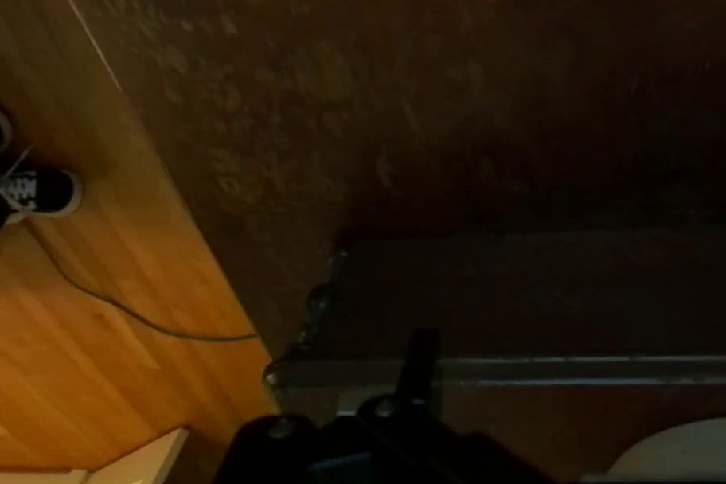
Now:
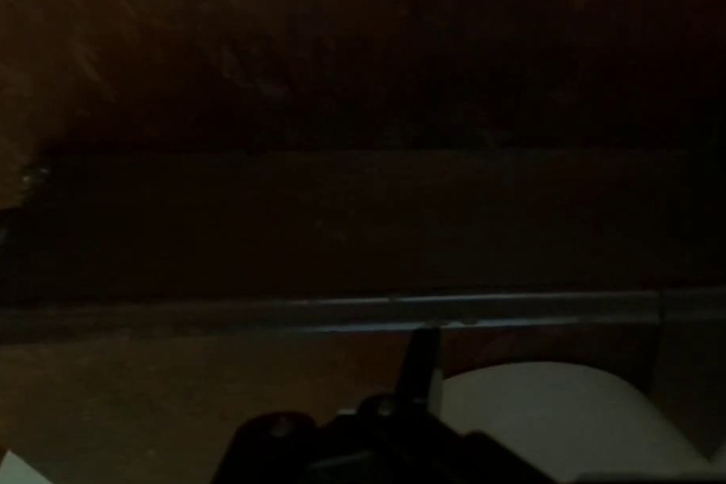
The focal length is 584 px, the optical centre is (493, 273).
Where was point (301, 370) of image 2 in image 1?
[550, 417]
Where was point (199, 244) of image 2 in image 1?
[469, 312]
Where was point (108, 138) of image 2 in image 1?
[388, 227]
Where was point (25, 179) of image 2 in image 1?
[329, 261]
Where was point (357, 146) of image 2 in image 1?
[578, 228]
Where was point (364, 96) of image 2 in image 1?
[588, 188]
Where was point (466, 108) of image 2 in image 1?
[675, 194]
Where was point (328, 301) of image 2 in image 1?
[580, 360]
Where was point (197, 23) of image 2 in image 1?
[467, 141]
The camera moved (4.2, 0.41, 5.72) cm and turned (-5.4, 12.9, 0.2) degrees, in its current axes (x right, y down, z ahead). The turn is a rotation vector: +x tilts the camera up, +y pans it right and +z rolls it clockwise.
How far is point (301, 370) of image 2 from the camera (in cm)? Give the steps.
In image 1: (550, 417)
Lens distortion: small
With the camera's turn undone = (550, 417) rotated by (5.4, -12.9, -0.2) degrees = (418, 360)
Parallax in x = 418 - 301 = 117 px
Pixels from centre = 418 - 493 = -75 px
Depth = (focal length * move right - pixels from centre * move ahead) / parallax = (584 * 4.2 - (-75) * 5.72) / 117 = (2452.8 - (-429)) / 117 = 2881.8 / 117 = 24.6 cm
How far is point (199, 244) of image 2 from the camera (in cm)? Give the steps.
In image 1: (469, 312)
Lens distortion: small
With the camera's turn undone = (469, 312) rotated by (5.4, -12.9, -0.2) degrees = (334, 257)
Parallax in x = 334 - 199 = 135 px
Pixels from centre = 334 - 493 = -159 px
Depth = (focal length * move right - pixels from centre * move ahead) / parallax = (584 * 4.2 - (-159) * 5.72) / 135 = (2452.8 - (-909.48)) / 135 = 3362.28 / 135 = 24.9 cm
